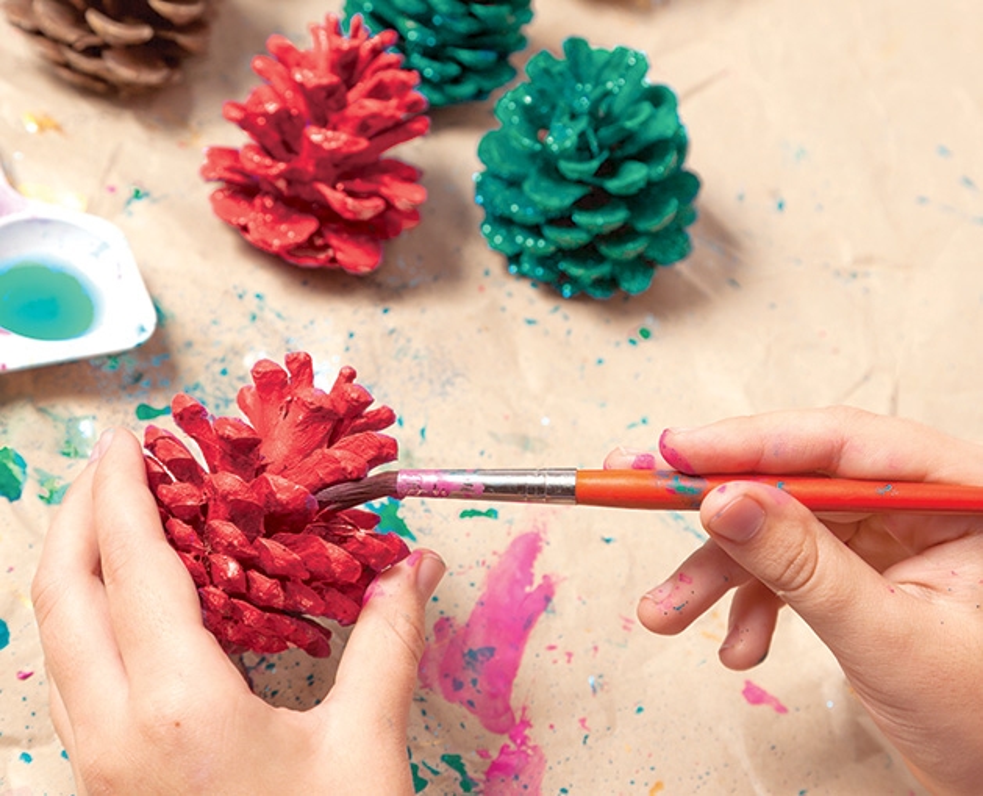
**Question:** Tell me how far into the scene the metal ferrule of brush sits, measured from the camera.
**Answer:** 29.1 cm

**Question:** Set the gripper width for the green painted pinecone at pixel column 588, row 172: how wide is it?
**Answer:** 5.7 cm

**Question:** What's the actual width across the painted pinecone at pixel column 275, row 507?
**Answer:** 5.9 cm

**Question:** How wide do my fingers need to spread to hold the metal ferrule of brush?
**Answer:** 0.6 cm

